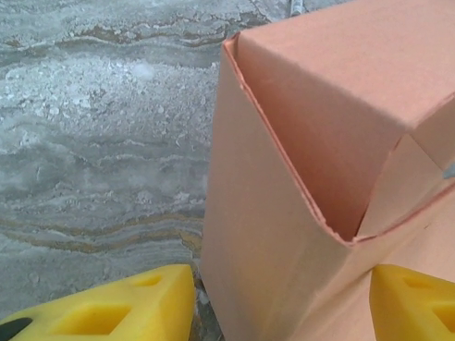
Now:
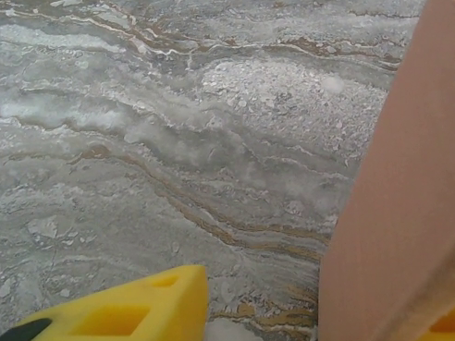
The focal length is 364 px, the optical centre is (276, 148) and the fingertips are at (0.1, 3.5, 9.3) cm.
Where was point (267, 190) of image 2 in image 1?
[112, 190]
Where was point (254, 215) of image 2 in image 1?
[107, 218]
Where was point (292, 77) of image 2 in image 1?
[100, 71]
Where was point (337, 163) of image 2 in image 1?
[169, 145]
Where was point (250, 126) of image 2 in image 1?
[71, 132]
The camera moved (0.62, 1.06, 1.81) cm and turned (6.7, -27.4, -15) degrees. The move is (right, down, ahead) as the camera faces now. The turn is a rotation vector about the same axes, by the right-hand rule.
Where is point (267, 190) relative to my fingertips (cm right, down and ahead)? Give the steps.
In image 1: (112, 190)
Lens distortion: small
Without the rotation = (112, 190) rotated by (-6.7, 27.4, 15) degrees = (283, 209)
Shift in y = 209 - 190 = 19 px
Pixels from centre = 209 - 148 = 61 px
Depth = (focal length * move down - pixels from centre * move ahead) / shift = (364 * 1.06 - 61 * 1.81) / 19 = (385.84 - 110.41) / 19 = 275.43 / 19 = 14.5 cm
Right of the camera = (x - centre x) * depth / focal length = (267 - 276) * 14.5 / 364 = -0.4 cm
Down from the camera = (y - centre y) * depth / focal length = (190 - 148) * 14.5 / 364 = 1.7 cm
From the fingertips = (right, down, depth) - fingertips = (-0.4, 1.7, 14.5) - (0.1, 3.5, 9.3) = (-0.5, -1.8, 5.2) cm
If I closed now, would that point be between the fingertips? no
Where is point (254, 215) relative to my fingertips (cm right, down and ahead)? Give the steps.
In image 1: (107, 218)
Lens distortion: small
Without the rotation = (107, 218) rotated by (-6.7, 27.4, 15) degrees = (272, 233)
Shift in x = 272 - 254 = 18 px
Pixels from centre = 272 - 276 = -4 px
Depth = (focal length * move right - pixels from centre * move ahead) / shift = (364 * 0.62 - (-4) * 1.81) / 18 = (225.68 - (-7.24)) / 18 = 232.92 / 18 = 12.9 cm
Right of the camera = (x - centre x) * depth / focal length = (254 - 276) * 12.9 / 364 = -0.8 cm
Down from the camera = (y - centre y) * depth / focal length = (215 - 148) * 12.9 / 364 = 2.4 cm
From the fingertips = (right, down, depth) - fingertips = (-0.8, 2.4, 12.9) - (0.1, 3.5, 9.3) = (-0.9, -1.1, 3.6) cm
If I closed now, would that point be between the fingertips? no
